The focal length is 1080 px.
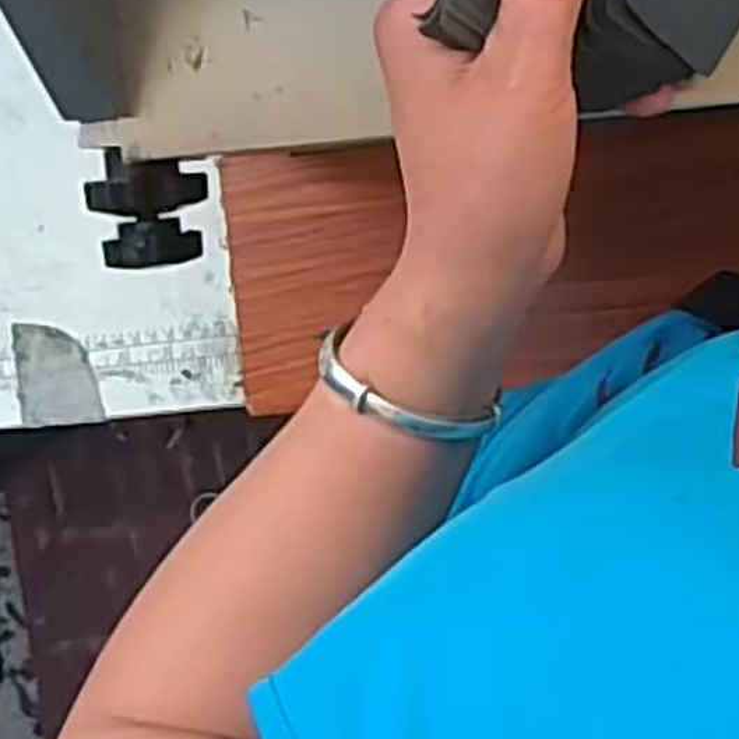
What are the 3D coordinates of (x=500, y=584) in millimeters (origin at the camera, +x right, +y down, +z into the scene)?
(27, 44, 227)

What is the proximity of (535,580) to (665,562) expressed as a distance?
0.027 meters

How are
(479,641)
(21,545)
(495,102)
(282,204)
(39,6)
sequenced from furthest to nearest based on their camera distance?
1. (21,545)
2. (282,204)
3. (39,6)
4. (495,102)
5. (479,641)

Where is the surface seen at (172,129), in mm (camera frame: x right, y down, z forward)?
(-71, -88, 394)

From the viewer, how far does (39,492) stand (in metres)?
1.431

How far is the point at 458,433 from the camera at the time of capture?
343 millimetres

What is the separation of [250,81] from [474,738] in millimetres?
258

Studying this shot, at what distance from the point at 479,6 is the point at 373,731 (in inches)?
7.27

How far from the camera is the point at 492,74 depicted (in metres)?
0.285

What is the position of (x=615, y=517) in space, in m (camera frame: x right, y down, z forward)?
(0.052, 0.031, 0.232)

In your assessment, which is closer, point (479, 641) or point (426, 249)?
point (479, 641)

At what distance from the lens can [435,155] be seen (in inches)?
11.80

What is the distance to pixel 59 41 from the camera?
37.1 cm

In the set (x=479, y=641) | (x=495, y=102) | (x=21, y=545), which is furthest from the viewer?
(x=21, y=545)

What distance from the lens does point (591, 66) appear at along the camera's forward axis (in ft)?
1.052

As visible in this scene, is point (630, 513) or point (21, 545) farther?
point (21, 545)

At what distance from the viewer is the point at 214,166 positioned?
59.8 centimetres

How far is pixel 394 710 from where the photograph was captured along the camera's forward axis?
211mm

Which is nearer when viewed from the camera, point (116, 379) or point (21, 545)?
point (116, 379)

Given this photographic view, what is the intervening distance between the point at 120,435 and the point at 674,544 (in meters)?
1.264

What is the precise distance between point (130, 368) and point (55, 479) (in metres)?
0.850

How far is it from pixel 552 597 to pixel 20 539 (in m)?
1.347

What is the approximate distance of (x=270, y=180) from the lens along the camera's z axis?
590 mm
